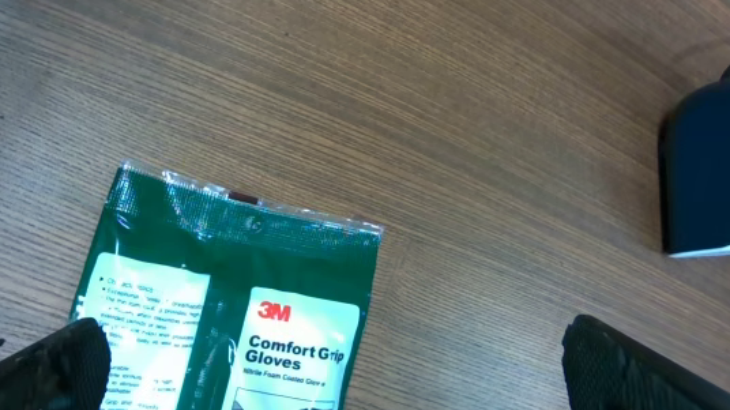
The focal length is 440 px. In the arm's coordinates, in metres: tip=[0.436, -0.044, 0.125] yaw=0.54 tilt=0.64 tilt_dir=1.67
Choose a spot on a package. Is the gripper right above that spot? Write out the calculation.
Package: pixel (224, 289)
Spot straight below the gripper: (257, 283)
Gap right in the image ≈ -0.016 m
Gap up in the image ≈ -0.002 m
Image right, in the arm's axes = (cos(yaw), sin(yaw)) = (cos(0.54), sin(0.54)) = (0.858, 0.514)
Image up, in the arm's axes = (-sin(yaw), cos(yaw)) = (-0.514, 0.858)
Move = gap right × image right + gap up × image up = -0.016 × (0.858, 0.514) + (-0.002) × (-0.514, 0.858) = (-0.013, -0.010) m
Target = tip + move = (0.436, -0.044) + (-0.013, -0.010) = (0.423, -0.054) m
Length of the move = √((-0.013)² + (-0.010)²) = 0.016 m
Lined up (within 0.02 m)? 0.016 < 0.02, so yes
